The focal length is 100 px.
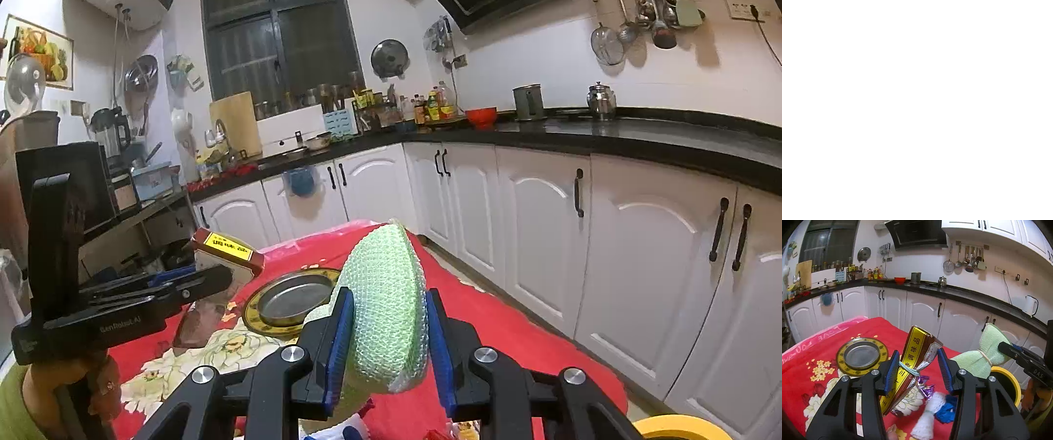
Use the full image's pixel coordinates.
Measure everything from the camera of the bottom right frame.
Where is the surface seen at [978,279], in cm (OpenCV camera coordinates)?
(73.8, -59.0, 100.9)

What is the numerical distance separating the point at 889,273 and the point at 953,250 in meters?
1.182

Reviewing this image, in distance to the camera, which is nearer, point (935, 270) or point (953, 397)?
point (953, 397)

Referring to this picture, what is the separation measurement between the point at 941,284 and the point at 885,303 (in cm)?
71.6

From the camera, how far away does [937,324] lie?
920 mm

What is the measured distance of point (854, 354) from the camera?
32.2cm

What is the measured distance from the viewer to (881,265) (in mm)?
1641

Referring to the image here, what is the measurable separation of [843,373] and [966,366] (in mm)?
328

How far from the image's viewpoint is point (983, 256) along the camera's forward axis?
0.841 meters

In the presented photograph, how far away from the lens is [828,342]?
0.334 meters

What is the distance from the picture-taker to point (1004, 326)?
0.584 m

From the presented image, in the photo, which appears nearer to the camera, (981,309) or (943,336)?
(981,309)

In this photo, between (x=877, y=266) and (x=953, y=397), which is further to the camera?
(x=877, y=266)

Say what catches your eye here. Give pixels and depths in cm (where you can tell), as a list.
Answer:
- red tablecloth (815, 358)
- white knitted cloth (929, 414): 16.2 cm
- yellow-rimmed bin (1010, 379)

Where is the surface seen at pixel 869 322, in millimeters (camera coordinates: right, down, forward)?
(-261, -30, 525)

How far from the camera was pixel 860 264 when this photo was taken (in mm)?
1534

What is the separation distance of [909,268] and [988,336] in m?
1.622

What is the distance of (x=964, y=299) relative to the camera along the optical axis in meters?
0.698
